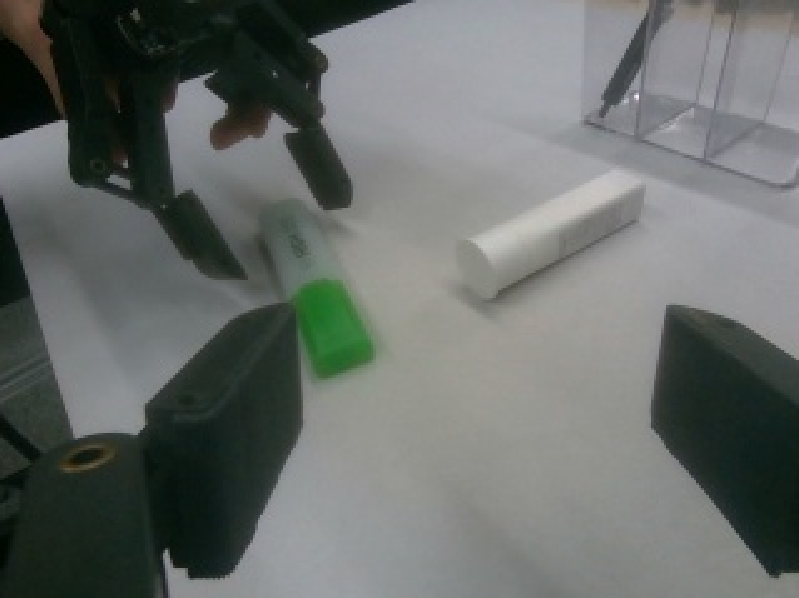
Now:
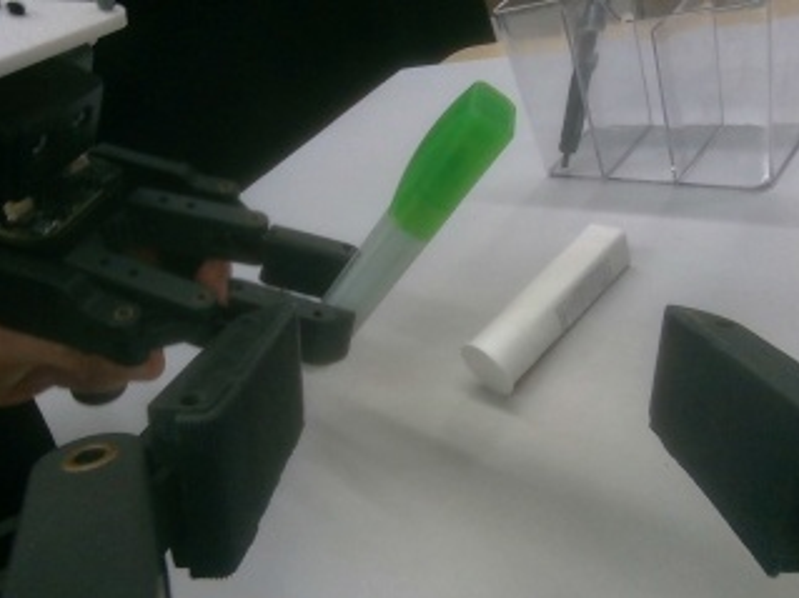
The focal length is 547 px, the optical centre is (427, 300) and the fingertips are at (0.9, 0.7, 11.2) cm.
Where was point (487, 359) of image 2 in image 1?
[482, 258]
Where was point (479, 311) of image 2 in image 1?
[487, 212]
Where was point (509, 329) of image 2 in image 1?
[511, 238]
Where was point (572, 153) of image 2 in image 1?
[612, 105]
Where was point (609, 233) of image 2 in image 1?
[631, 181]
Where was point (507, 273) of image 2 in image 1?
[521, 190]
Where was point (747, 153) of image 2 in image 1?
[779, 154]
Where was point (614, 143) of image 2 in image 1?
[656, 110]
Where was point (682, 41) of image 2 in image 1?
[755, 37]
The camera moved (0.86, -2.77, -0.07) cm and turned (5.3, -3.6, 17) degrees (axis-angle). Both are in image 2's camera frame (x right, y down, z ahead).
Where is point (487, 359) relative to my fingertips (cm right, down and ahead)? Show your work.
In image 1: (482, 258)
Lens distortion: small
Without the rotation = (482, 258) rotated by (-5.3, 3.6, -17) degrees = (509, 288)
Disparity in y = 288 - 359 = -71 px
Pixels from centre = 288 - 300 = -12 px
Depth = (focal length * move down - pixels from centre * move ahead) / disparity = (547 * (-2.77) - (-12) * (-0.07)) / (-71) = (-1515.19 - 0.84) / (-71) = -1516.03 / (-71) = 21.4 cm
Right of the camera = (x - centre x) * depth / focal length = (487 - 427) * 21.4 / 547 = 2.3 cm
Down from the camera = (y - centre y) * depth / focal length = (359 - 300) * 21.4 / 547 = 2.3 cm
Offset = (right, down, depth) - fingertips = (2.3, 2.3, 21.4) - (0.9, 0.7, 11.2) = (1.4, 1.6, 10.2) cm
Between the fingers? no
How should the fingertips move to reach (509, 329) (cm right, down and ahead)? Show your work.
In image 1: (511, 238)
Lens distortion: small
Without the rotation = (511, 238) rotated by (-5.3, 3.6, -17) degrees = (531, 261)
Disparity in y = 261 - 329 = -68 px
Pixels from centre = 261 - 300 = -39 px
Depth = (focal length * move down - pixels from centre * move ahead) / disparity = (547 * (-2.77) - (-39) * (-0.07)) / (-68) = (-1515.19 - 2.73) / (-68) = -1517.92 / (-68) = 22.3 cm
Right of the camera = (x - centre x) * depth / focal length = (509 - 427) * 22.3 / 547 = 3.3 cm
Down from the camera = (y - centre y) * depth / focal length = (329 - 300) * 22.3 / 547 = 1.2 cm
Offset = (right, down, depth) - fingertips = (3.3, 1.2, 22.3) - (0.9, 0.7, 11.2) = (2.4, 0.5, 11.1) cm
Between the fingers? no
